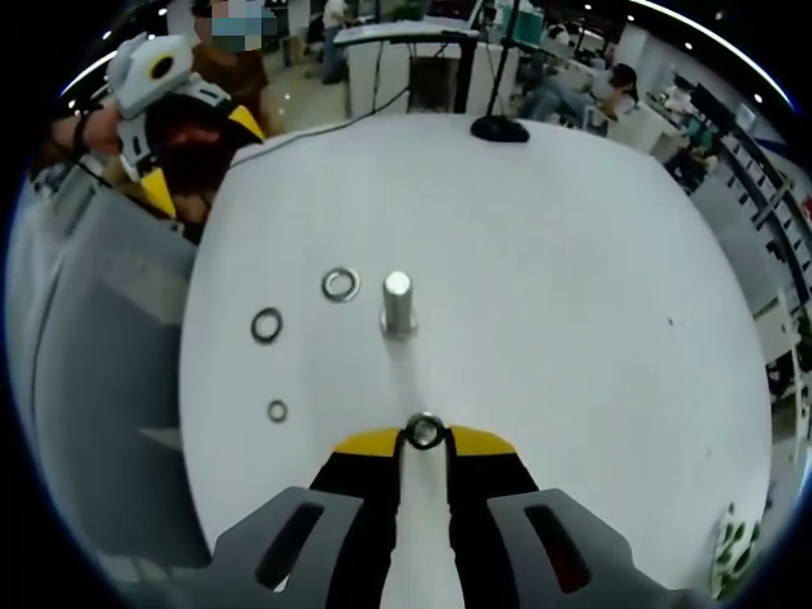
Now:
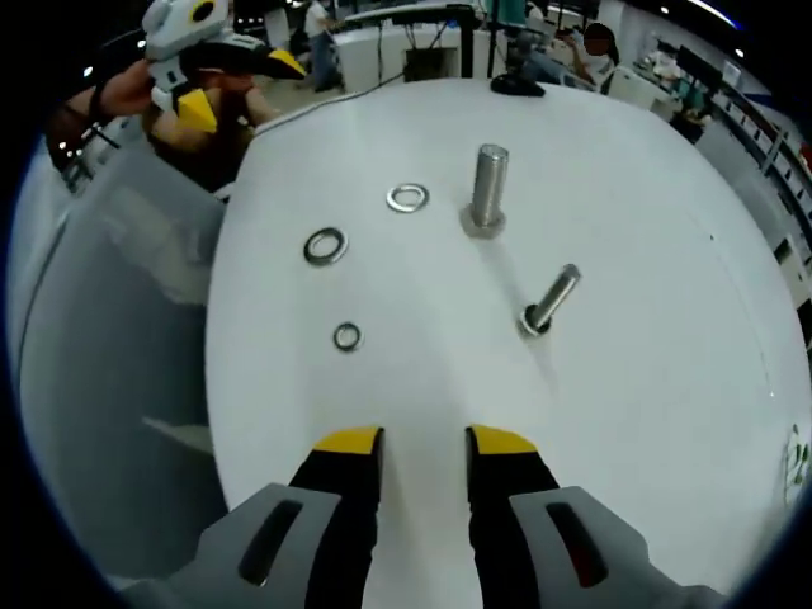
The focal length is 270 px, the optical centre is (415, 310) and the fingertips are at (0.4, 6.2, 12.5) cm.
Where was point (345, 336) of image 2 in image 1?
[276, 411]
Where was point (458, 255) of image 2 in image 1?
[374, 351]
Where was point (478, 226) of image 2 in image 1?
[391, 332]
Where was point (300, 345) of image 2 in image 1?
[245, 409]
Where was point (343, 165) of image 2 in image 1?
[294, 231]
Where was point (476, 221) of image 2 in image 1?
[389, 328]
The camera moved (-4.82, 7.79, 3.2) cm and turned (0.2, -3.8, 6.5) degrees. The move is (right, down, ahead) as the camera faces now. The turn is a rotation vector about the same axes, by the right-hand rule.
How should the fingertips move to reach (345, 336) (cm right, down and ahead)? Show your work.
In image 1: (276, 411)
Lens distortion: too large to triangulate
Estimated depth ≈ 16.2 cm
Right of the camera = (x − centre x) × depth / focal length = (345 − 415) × 16.2 / 270 = -4.2 cm
Down from the camera = (y − centre y) × depth / focal length = (336 − 310) × 16.2 / 270 = 1.6 cm
From the fingertips = (right, down, depth) − fingertips = (-4.2, 1.6, 16.2) − (0.4, 6.2, 12.5) = (-4.6, -4.6, 3.7) cm
Is that point where the fingertips would close? no
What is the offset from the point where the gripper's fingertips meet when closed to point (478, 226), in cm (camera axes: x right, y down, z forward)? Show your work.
In image 1: (391, 332)
Lens distortion: small
With the camera's turn undone = (391, 332) rotated by (-0.2, 3.8, -6.5) degrees = (412, 334)
Shift in y = 334 − 226 = 108 px
Pixels from centre = 334 − 310 = 24 px
Depth = (focal length × move down − pixels from centre × move ahead) / shift = (270 × 7.79 − 24 × 3.2) / 108 = (2103.3 − 76.8) / 108 = 2026.5 / 108 = 18.8 cm
Right of the camera ≈ 4.6 cm
Down from the camera ≈ -6.2 cm
From the fingertips = (right, down, depth) − fingertips = (4.6, -6.2, 18.8) − (0.4, 6.2, 12.5) = (4.2, -12.4, 6.3) cm
Is that point where the fingertips would close? no
